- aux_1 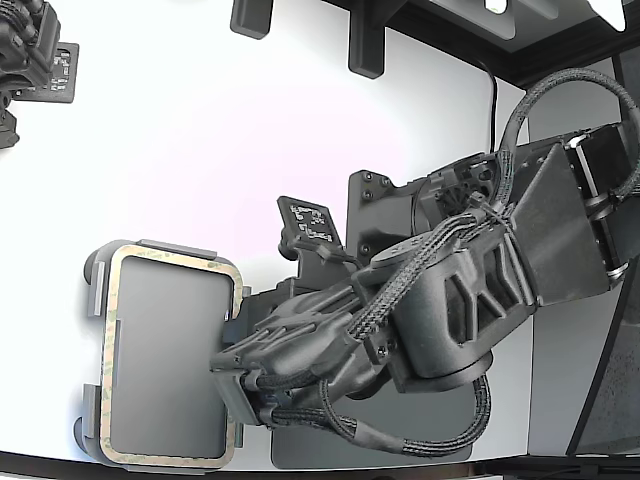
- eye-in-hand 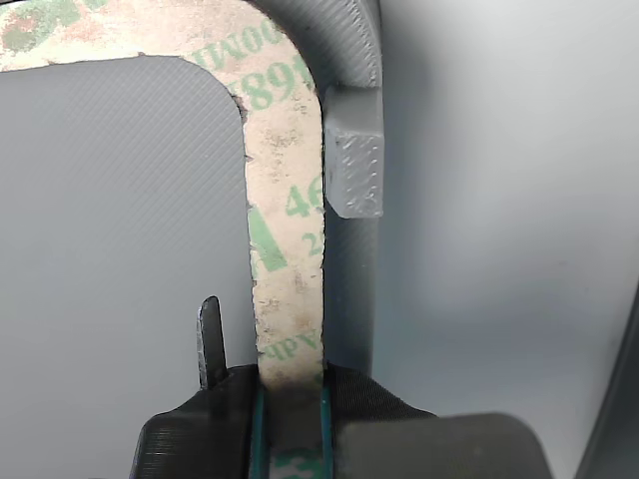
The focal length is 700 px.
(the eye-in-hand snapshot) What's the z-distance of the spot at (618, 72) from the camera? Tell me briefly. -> It's about 14.7 cm away.
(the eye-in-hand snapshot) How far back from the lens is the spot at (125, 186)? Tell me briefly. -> Estimated at 12.2 cm.
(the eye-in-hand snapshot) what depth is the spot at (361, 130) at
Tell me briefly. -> Roughly 9.1 cm.
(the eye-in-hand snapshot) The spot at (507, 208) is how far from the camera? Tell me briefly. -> Maybe 16.8 cm.
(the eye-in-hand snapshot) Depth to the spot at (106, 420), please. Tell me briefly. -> Around 15.4 cm.
